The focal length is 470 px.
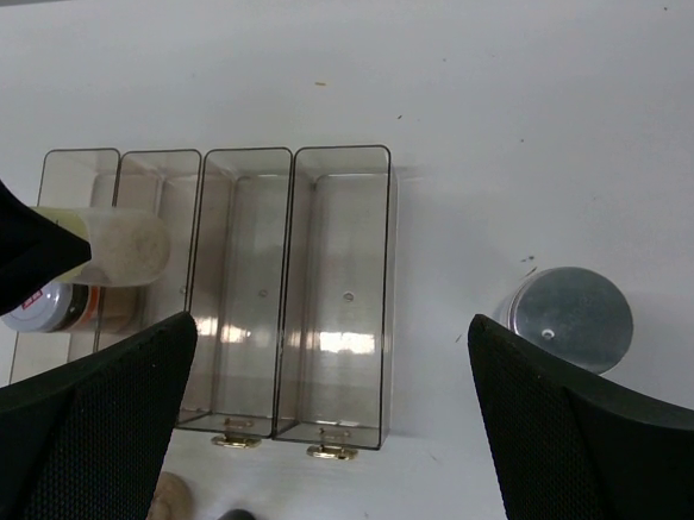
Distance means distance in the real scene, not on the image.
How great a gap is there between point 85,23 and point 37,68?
74 millimetres

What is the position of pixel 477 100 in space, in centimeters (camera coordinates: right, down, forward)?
(11.7, -14.3, 41.8)

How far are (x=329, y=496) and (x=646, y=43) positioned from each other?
1.542 feet

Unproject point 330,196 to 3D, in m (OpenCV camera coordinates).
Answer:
(-0.015, -0.058, 0.429)

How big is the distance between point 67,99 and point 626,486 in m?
0.60

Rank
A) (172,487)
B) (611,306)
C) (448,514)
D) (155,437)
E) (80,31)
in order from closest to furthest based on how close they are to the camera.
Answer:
1. (155,437)
2. (611,306)
3. (448,514)
4. (172,487)
5. (80,31)

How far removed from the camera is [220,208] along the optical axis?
44.8cm

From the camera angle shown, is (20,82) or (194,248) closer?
(194,248)

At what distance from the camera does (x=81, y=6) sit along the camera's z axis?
1.730ft

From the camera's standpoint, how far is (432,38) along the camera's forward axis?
1.432ft

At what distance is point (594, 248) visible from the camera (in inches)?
14.81

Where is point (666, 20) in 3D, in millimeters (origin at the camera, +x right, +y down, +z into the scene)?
(275, -206, 398)

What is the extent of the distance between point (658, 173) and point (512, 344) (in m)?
0.35

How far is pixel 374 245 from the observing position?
41.3cm

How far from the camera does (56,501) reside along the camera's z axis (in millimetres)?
79

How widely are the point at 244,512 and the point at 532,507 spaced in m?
0.36

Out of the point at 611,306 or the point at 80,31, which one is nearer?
the point at 611,306

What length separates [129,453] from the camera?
105mm

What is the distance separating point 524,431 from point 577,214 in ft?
1.08

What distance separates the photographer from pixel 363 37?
0.45 metres

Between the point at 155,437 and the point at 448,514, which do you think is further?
the point at 448,514

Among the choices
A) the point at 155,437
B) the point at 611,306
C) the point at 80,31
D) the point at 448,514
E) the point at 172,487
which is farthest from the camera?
the point at 80,31

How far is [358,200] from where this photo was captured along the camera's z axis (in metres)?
0.42
